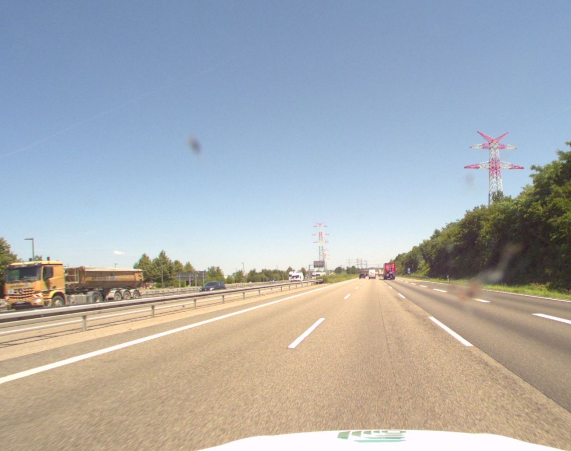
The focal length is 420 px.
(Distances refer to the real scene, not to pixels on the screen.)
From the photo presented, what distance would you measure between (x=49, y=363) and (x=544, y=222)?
36552mm

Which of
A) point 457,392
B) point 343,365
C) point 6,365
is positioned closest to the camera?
point 457,392

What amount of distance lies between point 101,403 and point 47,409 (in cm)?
62

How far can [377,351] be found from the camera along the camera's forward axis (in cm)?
812

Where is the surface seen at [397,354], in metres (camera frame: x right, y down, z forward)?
(2.18, 2.42, 7.67)

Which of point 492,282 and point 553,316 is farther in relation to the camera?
point 492,282

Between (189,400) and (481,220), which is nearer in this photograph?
(189,400)

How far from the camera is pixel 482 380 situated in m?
5.44

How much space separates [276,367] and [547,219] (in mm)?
32646

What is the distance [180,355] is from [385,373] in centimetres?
422

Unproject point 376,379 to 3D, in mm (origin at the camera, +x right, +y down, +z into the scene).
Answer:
(1344, 2227, 5896)

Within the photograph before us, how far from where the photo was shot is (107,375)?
7321mm

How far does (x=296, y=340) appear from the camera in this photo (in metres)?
9.78

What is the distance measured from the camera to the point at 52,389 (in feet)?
21.9

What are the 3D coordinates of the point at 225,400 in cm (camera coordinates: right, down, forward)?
(-69, 215, 531)

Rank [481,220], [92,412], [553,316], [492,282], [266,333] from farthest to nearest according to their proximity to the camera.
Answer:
[481,220], [492,282], [553,316], [266,333], [92,412]

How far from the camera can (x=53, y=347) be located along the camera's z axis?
1073cm

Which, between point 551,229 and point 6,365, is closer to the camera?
point 6,365

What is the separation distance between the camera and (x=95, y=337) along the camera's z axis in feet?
40.8

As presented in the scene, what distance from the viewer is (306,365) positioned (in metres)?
7.23

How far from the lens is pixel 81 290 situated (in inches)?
1337

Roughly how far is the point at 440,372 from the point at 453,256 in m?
69.3

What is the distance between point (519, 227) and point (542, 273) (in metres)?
5.33
